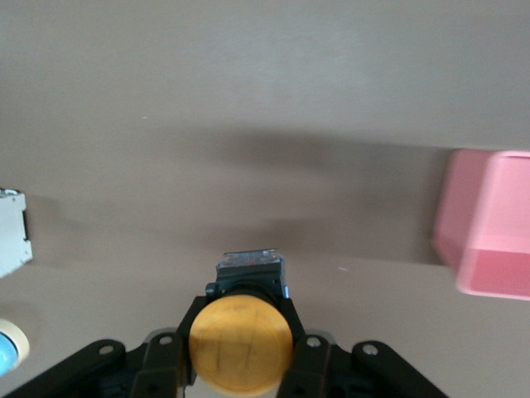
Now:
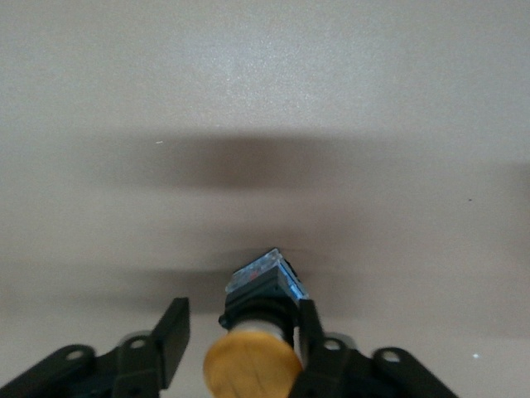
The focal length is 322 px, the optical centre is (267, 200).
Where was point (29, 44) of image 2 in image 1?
[71, 55]
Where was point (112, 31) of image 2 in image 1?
[118, 49]
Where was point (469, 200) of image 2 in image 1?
[335, 163]
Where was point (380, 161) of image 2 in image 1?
[277, 135]
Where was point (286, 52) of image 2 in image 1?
[219, 66]
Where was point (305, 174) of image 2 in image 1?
[231, 141]
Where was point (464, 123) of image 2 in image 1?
[329, 114]
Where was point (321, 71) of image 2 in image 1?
[240, 78]
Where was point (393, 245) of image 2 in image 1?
[287, 189]
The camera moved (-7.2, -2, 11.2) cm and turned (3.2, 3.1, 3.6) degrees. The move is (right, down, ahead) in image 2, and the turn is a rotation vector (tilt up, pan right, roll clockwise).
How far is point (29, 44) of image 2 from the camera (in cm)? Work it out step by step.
Same point in image 1: (71, 55)
Lens distortion: small
With the camera's turn undone = (71, 55) rotated by (-3.2, -3.1, -3.6) degrees = (43, 85)
Parallax in y = 85 − 44 = 41 px
Pixels from centre = 85 − 200 = -115 px
Depth = (focal length × move down − pixels from centre × move ahead) ÷ parallax = (322 × (-2) − (-115) × 11.2) ÷ 41 = (-644 − (-1288)) ÷ 41 = 644 ÷ 41 = 15.7 cm
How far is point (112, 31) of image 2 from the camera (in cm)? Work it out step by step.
Same point in image 1: (118, 49)
Lens distortion: small
With the camera's turn undone = (118, 49) rotated by (-3.2, -3.1, -3.6) degrees = (91, 77)
Parallax in y = 77 − 31 = 46 px
Pixels from centre = 77 − 200 = -123 px
Depth = (focal length × move down − pixels from centre × move ahead) ÷ parallax = (322 × (-2) − (-123) × 11.2) ÷ 46 = (-644 − (-1377.6)) ÷ 46 = 733.6 ÷ 46 = 15.9 cm
